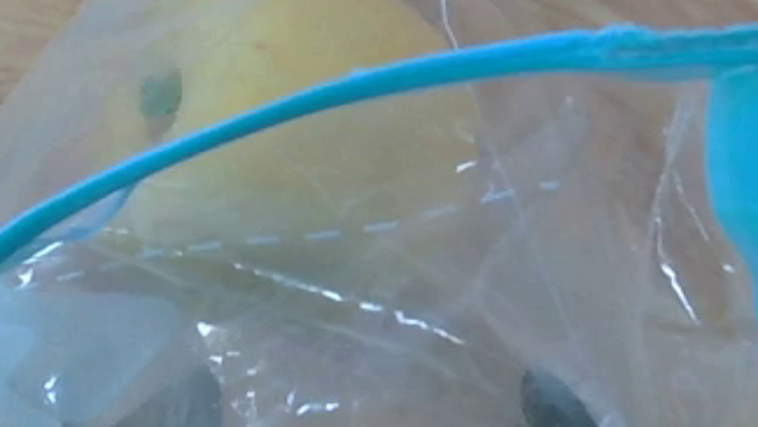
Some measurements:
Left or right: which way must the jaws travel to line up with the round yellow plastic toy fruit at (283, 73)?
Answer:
left
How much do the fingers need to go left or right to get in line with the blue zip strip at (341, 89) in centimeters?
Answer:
left: 0.5 centimetres
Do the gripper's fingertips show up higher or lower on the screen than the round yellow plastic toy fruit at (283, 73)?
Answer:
lower
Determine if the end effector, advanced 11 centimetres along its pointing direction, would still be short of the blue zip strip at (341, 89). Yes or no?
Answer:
no
